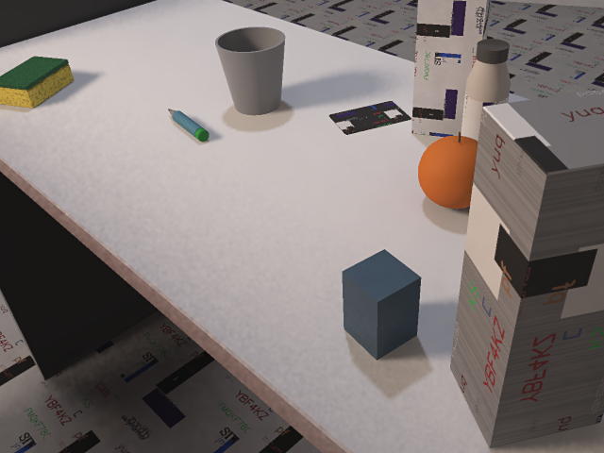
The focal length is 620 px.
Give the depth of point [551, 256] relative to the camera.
29.4 cm
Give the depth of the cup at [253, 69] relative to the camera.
72.0 cm
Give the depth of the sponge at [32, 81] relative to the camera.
80.7 cm
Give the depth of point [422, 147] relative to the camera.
68.2 cm
